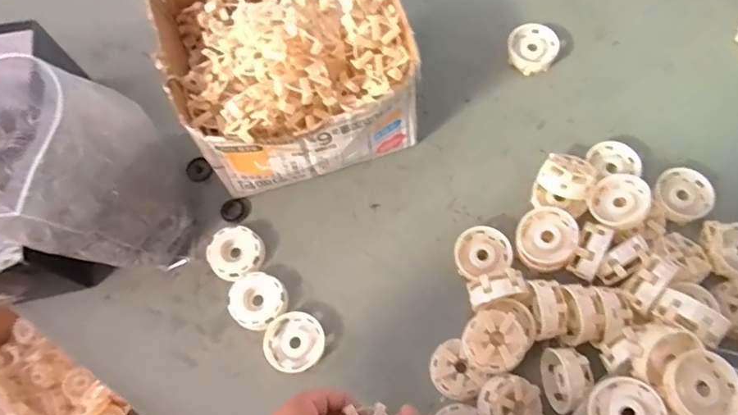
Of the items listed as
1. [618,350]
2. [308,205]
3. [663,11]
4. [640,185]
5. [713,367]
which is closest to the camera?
[713,367]

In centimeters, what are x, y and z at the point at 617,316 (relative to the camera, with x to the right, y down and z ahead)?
(27.1, 11.8, 53.8)

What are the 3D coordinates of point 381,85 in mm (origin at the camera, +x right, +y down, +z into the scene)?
(17, -139, 605)

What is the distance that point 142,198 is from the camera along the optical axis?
60.4 cm

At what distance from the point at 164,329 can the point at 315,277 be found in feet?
0.627

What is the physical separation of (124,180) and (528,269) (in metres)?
0.474

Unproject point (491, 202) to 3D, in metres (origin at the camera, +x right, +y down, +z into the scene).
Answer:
(0.162, -0.006, 0.667)

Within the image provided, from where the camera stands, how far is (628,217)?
58.9cm

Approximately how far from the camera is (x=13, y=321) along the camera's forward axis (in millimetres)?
1206

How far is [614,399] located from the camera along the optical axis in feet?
1.568

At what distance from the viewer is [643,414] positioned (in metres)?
0.454

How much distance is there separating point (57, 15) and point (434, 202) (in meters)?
0.660

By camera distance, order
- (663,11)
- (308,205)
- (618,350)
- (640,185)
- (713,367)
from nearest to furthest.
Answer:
1. (713,367)
2. (618,350)
3. (640,185)
4. (308,205)
5. (663,11)

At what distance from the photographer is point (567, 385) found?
53.5cm

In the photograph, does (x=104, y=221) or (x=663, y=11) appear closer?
(x=104, y=221)

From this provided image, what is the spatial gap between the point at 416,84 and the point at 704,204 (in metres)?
0.393

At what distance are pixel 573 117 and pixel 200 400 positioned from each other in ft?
1.959

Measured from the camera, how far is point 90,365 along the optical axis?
0.629 meters

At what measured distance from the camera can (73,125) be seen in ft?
1.795

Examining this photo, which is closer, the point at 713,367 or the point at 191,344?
the point at 713,367

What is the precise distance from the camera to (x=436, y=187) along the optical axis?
2.252 feet

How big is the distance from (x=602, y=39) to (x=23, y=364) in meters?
1.335

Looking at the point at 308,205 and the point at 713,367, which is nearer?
the point at 713,367
